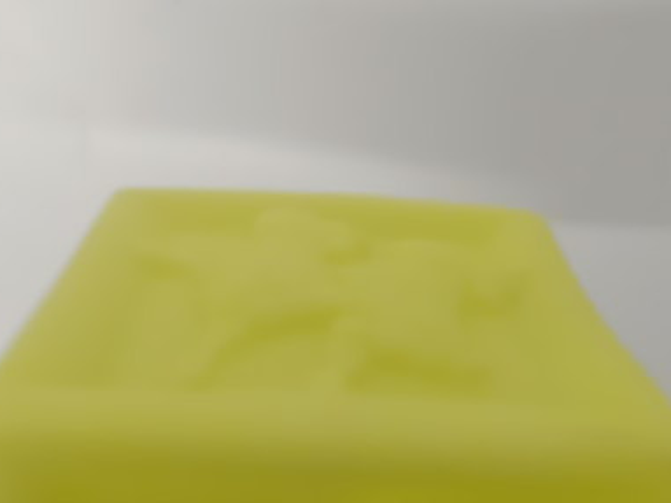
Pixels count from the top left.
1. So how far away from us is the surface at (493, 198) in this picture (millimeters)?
238 mm
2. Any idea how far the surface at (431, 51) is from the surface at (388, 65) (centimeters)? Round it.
1 cm
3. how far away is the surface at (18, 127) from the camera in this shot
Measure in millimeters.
232 mm
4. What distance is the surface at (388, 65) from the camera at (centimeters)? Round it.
23 cm
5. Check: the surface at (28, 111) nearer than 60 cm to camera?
yes
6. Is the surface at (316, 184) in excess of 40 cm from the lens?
no
